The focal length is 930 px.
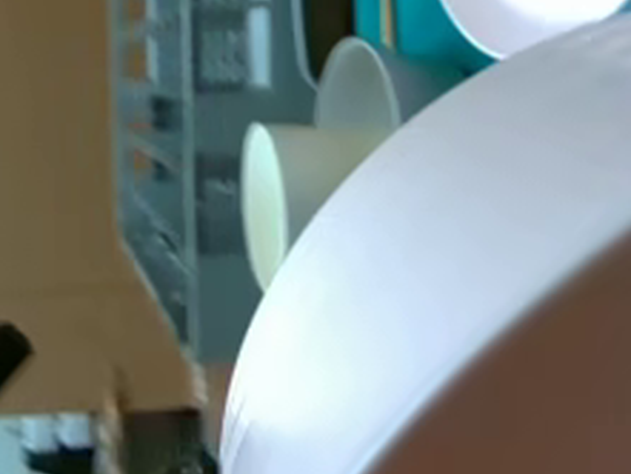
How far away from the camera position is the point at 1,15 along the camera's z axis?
1109 mm

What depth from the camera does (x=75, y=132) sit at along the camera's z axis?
1139 millimetres

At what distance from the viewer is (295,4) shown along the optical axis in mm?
532

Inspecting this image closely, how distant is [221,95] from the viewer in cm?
53.2

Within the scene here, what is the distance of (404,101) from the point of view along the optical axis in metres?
0.429

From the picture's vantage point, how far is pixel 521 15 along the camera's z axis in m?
0.352

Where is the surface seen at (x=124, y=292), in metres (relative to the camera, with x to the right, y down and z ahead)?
(-0.244, 0.069, 1.162)

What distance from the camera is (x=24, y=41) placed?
1.117 metres

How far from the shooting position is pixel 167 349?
116.9 centimetres

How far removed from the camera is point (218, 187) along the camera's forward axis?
0.541m
